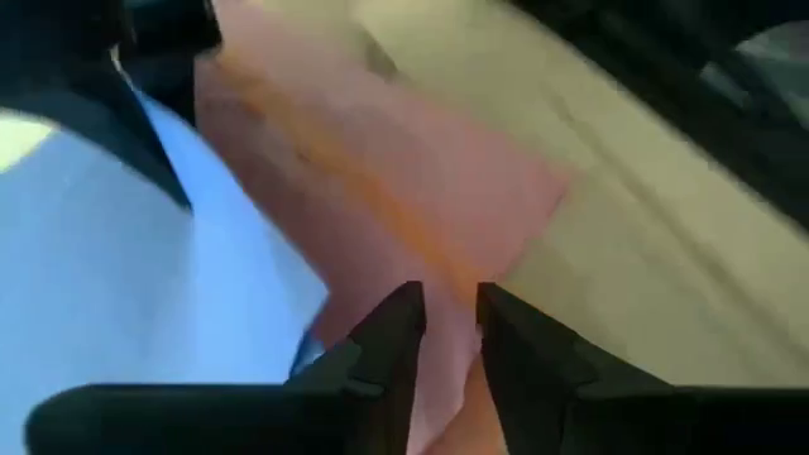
How far forward of the tool tip is the pink sheet located at column 406, row 197, along the tool axis (mm)? A rough figure will do.
=> 46 mm.
how much do we shift the wrist sideways to center the fingers on the pink sheet located at column 406, row 197
I need it in mm. A rough figure will do.
=> Left 11 mm.
